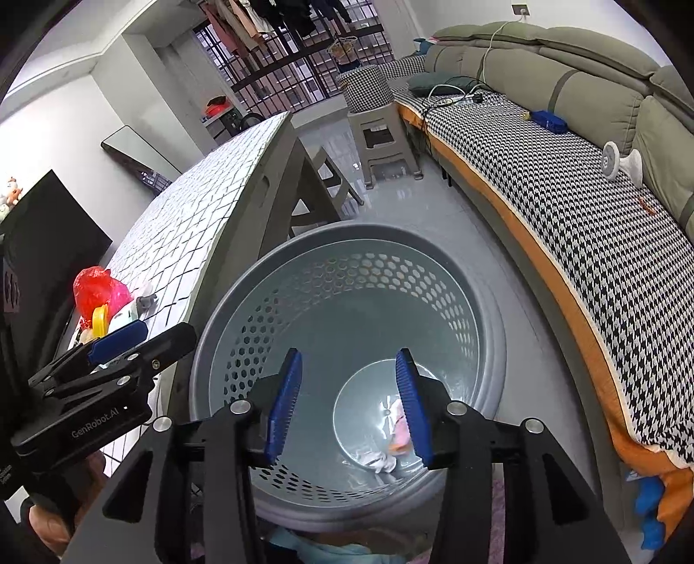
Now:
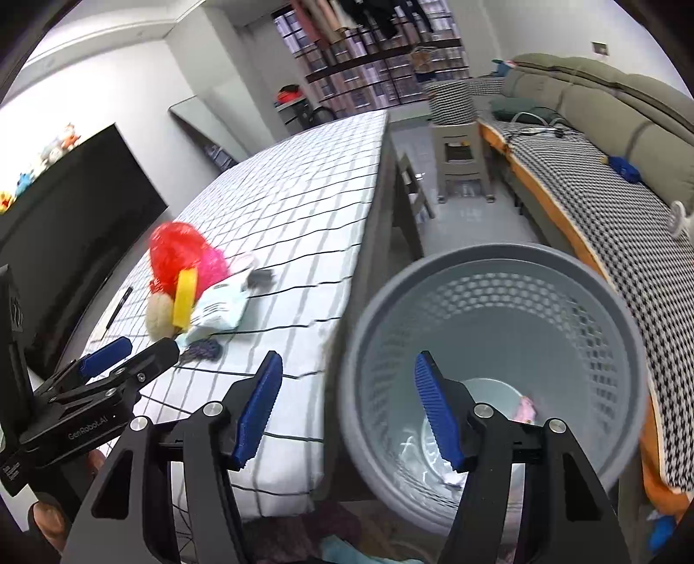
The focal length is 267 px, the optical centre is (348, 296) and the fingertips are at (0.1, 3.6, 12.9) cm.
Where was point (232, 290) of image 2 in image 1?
[124, 318]
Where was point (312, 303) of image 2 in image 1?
[171, 318]
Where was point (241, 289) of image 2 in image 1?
[129, 316]
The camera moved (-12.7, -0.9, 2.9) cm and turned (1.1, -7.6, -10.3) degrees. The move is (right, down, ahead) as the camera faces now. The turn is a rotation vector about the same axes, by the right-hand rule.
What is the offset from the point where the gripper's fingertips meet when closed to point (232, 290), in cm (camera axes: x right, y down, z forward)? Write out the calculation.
Same point in image 1: (124, 318)
Lens distortion: too large to triangulate
Depth ≈ 24.3 cm
Right of the camera ≈ -11.3 cm
Down from the camera ≈ -0.6 cm
From the fingertips = (right, down, depth) − fingertips = (-11.3, -0.6, 24.3) − (0.1, 3.6, 12.9) = (-11.4, -4.2, 11.4) cm
Would closing now pinch that exact spot? no
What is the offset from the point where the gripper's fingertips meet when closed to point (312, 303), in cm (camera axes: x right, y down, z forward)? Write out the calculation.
Same point in image 1: (171, 318)
Lens distortion: too large to triangulate
Depth ≈ 23.5 cm
Right of the camera = (x − centre x) × depth ÷ focal length = (312 − 348) × 23.5 ÷ 267 = -3.2 cm
Down from the camera = (y − centre y) × depth ÷ focal length = (303 − 296) × 23.5 ÷ 267 = 0.6 cm
From the fingertips = (right, down, depth) − fingertips = (-3.2, 0.6, 23.5) − (0.1, 3.6, 12.9) = (-3.3, -3.0, 10.6) cm
Would closing now pinch that exact spot? no
